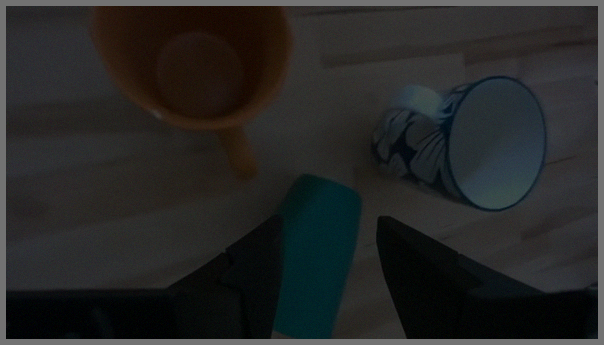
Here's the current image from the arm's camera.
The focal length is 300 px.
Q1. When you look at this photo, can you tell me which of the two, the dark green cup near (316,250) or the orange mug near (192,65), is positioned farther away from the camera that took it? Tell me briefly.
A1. The orange mug, it's more distant.

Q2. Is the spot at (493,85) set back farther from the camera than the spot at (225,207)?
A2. no

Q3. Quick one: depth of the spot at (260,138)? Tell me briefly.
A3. Its depth is about 0.244 metres.

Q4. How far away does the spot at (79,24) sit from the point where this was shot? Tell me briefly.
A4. Looks like 0.198 metres.

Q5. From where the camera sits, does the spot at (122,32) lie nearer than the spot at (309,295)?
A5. yes

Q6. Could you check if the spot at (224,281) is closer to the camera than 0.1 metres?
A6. yes

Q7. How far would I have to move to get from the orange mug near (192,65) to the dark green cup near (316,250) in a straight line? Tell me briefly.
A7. Roughly 0.158 metres in a straight line.

